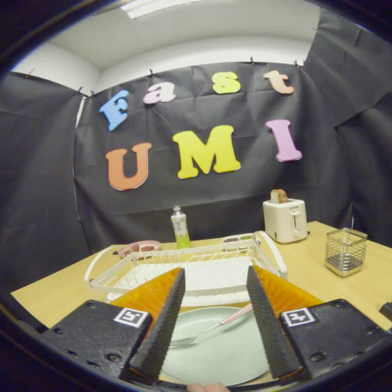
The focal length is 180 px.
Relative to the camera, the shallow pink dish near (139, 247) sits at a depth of 78.1cm.
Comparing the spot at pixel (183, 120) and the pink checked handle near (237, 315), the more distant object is the spot at pixel (183, 120).
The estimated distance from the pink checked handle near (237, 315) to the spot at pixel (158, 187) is 83.7cm.
